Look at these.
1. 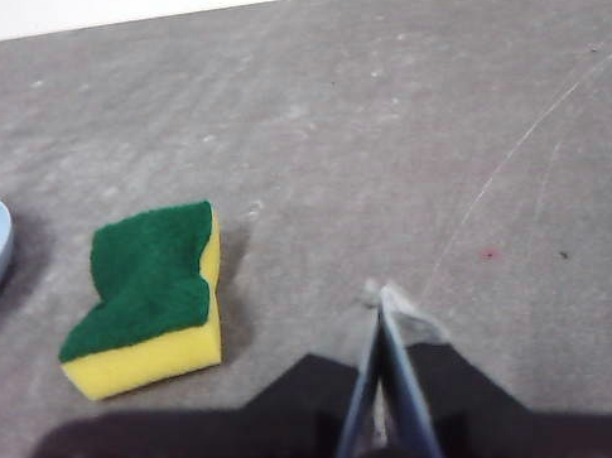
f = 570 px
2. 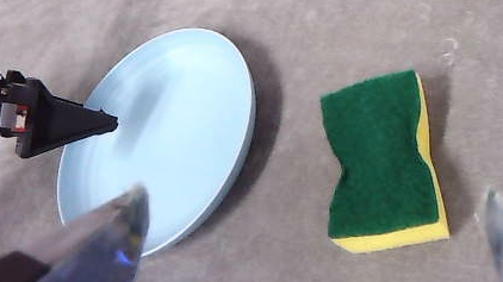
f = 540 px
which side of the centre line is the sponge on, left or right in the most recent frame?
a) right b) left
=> a
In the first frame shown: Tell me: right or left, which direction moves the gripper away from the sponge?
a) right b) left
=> a
